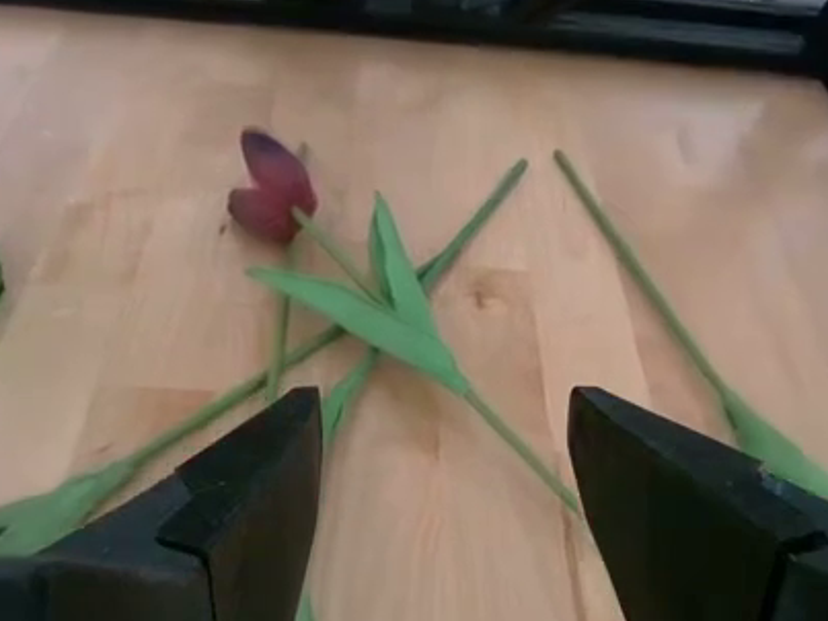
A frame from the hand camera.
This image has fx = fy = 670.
<question>gripper axis vs the dark maroon tulip located at [270, 192]: inside 5 cm?</question>
<answer>no</answer>
<question>How far does the camera sit from the dark maroon tulip located at [270, 192] in centimetres? Use a full sentence.</question>
<answer>The scene depth at the dark maroon tulip located at [270, 192] is 30.7 cm.</answer>
